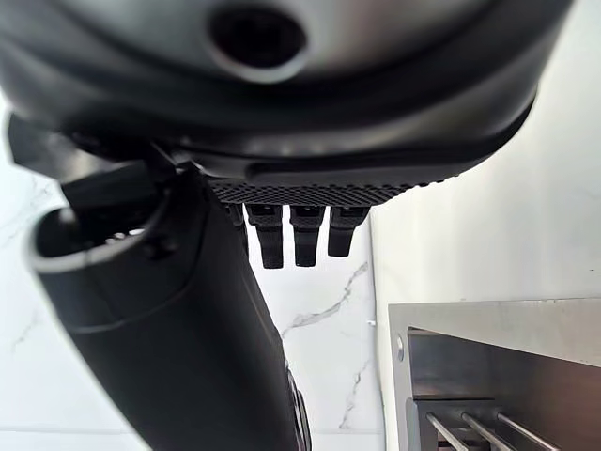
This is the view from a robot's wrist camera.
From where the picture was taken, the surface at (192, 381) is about 2.2 in away.
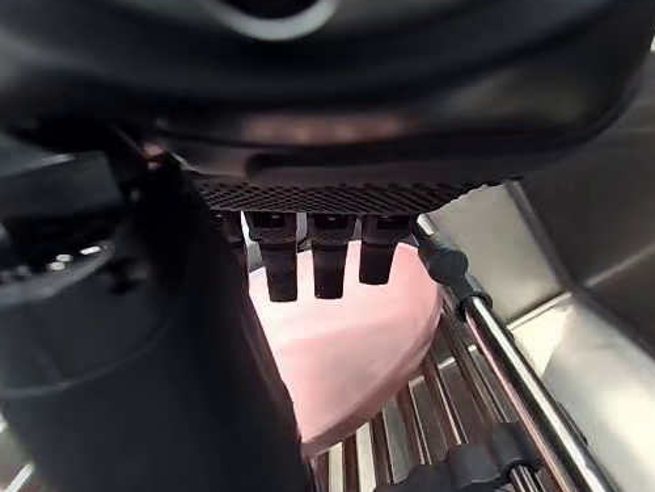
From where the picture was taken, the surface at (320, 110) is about 2.1 in away.
